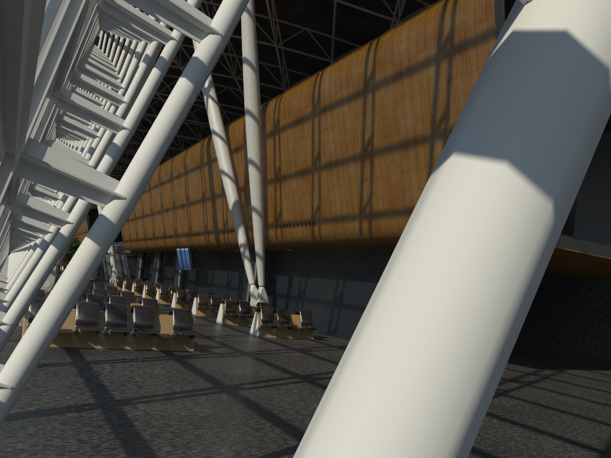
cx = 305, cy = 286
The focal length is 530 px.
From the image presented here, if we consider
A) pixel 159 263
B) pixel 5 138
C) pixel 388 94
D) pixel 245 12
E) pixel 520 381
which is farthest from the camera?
pixel 159 263

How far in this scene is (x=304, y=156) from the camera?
55.5 ft

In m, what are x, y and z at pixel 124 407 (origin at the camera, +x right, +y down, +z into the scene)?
(-2.14, 1.43, 6.20)

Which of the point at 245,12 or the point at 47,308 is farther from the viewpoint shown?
the point at 245,12

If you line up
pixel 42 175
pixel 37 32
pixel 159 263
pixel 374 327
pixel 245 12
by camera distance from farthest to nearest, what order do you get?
pixel 159 263 → pixel 245 12 → pixel 42 175 → pixel 37 32 → pixel 374 327

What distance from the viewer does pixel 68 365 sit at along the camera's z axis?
8.28 metres

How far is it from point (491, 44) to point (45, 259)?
910 cm

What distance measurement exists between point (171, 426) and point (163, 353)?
5033 millimetres

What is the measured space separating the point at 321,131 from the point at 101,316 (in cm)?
876

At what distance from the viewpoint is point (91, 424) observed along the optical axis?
5411mm

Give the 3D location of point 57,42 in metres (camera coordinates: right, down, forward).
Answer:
(-1.28, -1.26, 2.71)

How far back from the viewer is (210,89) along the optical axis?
21.6 m

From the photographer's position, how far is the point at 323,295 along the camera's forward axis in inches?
780

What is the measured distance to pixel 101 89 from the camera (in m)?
7.75

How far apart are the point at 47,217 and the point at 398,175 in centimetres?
957

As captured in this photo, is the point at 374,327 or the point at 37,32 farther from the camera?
the point at 37,32

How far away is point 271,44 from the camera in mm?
31406

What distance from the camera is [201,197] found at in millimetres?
26093

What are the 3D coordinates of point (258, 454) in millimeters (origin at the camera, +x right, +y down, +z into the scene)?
(-454, 1608, 5031)

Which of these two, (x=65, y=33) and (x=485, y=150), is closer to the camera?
(x=485, y=150)

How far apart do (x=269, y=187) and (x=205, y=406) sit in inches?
544

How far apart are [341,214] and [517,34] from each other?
1526 centimetres

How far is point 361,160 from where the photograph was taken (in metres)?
14.3
